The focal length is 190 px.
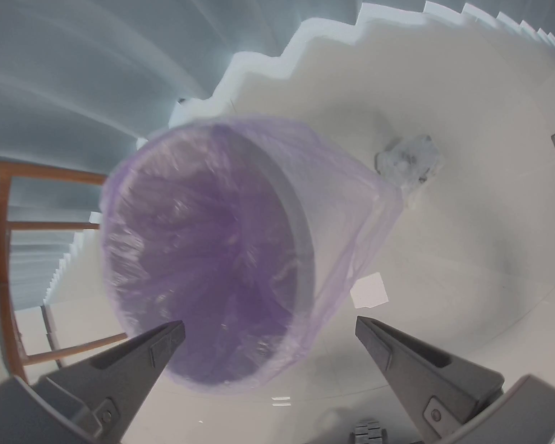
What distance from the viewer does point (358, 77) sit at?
1.085 feet

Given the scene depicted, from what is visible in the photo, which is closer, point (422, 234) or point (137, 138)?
point (422, 234)

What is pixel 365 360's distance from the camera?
255mm

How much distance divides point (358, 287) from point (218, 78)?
0.54 m

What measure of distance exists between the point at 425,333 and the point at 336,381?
0.587 feet

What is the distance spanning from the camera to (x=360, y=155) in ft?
1.06

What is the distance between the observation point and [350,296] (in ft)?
0.90

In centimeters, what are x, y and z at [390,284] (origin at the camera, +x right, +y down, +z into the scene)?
(17.9, 9.5, 26.0)

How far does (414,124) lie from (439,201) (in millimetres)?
153

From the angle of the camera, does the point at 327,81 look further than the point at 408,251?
Yes

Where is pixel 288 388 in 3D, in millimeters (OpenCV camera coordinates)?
(24, 317, 281)

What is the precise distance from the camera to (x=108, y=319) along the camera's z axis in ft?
1.37

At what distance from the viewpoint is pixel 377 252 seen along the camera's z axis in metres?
0.28

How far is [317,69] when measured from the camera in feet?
1.18

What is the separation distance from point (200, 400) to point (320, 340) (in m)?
0.36

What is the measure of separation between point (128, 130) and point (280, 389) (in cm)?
67.9

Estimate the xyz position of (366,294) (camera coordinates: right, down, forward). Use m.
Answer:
(0.142, 0.114, 0.267)

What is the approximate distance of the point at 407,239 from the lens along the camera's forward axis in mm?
267

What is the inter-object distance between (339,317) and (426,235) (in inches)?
7.84

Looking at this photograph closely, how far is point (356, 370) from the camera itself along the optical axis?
0.26 metres

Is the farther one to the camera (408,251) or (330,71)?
(330,71)
